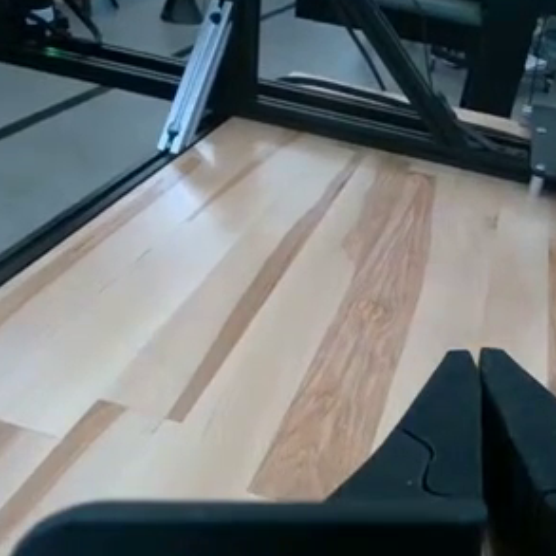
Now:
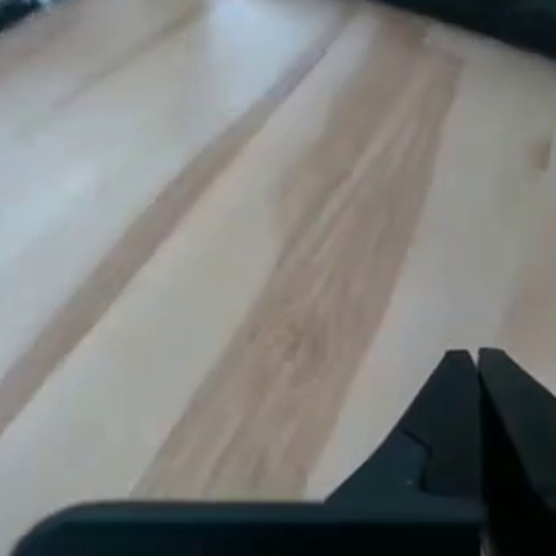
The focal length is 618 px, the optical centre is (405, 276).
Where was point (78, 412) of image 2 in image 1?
[268, 341]
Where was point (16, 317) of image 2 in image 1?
[220, 304]
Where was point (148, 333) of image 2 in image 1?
[293, 308]
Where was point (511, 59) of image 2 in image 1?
[464, 176]
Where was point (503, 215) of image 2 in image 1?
[475, 252]
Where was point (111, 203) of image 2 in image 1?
[252, 253]
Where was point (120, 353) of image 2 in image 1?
[281, 317]
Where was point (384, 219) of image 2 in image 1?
[407, 256]
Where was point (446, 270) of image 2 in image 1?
[448, 277]
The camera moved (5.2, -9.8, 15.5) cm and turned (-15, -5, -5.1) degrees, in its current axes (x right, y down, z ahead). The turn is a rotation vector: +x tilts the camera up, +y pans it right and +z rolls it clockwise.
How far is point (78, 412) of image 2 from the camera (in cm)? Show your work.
In image 1: (268, 341)
Lens distortion: small
Without the rotation = (268, 341) rotated by (15, 5, 5.1) degrees = (325, 168)
Shift in x = 325 - 78 = 247 px
Pixels from centre = 325 - 405 = -80 px
Depth = (focal length * move right - pixels from centre * move ahead) / shift = (618 * 5.2 - (-80) * 15.5) / 247 = (3213.6 - (-1240)) / 247 = 4453.6 / 247 = 18.0 cm
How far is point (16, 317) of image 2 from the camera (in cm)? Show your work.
In image 1: (220, 304)
Lens distortion: small
Without the rotation = (220, 304) rotated by (15, 5, 5.1) degrees = (279, 127)
Shift in x = 279 - 16 = 263 px
Pixels from centre = 279 - 405 = -126 px
Depth = (focal length * move right - pixels from centre * move ahead) / shift = (618 * 5.2 - (-126) * 15.5) / 263 = (3213.6 - (-1953)) / 263 = 5166.6 / 263 = 19.6 cm
